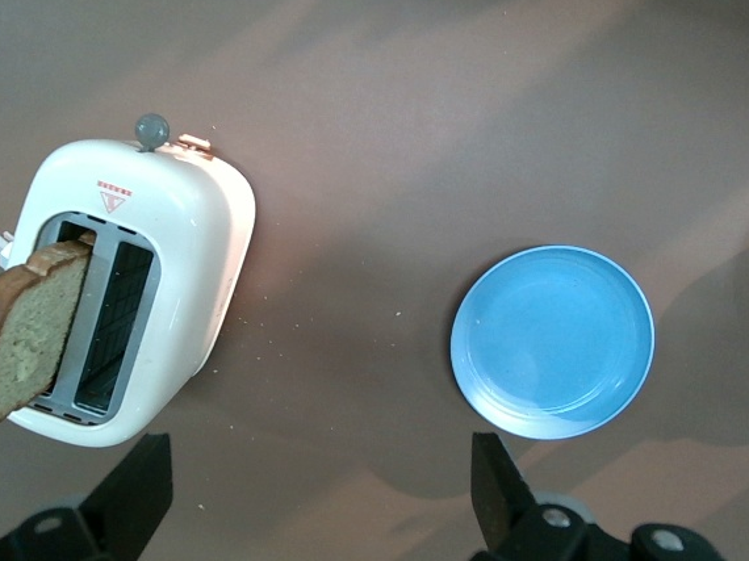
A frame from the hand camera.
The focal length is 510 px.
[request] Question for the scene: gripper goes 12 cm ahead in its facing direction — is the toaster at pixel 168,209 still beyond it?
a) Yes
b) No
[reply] a) Yes
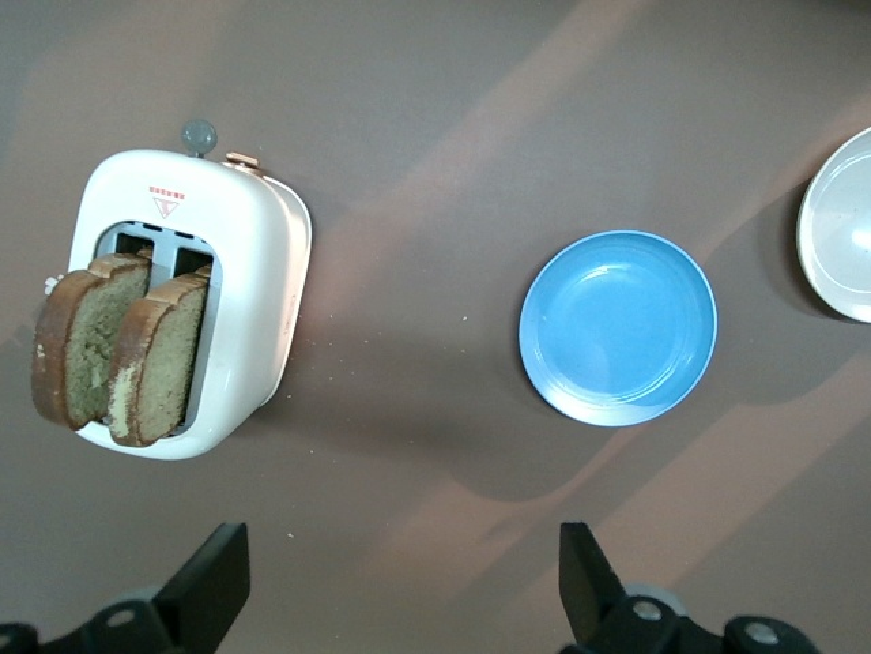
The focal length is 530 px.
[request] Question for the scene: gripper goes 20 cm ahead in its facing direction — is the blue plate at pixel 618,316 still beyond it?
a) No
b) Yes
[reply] b) Yes
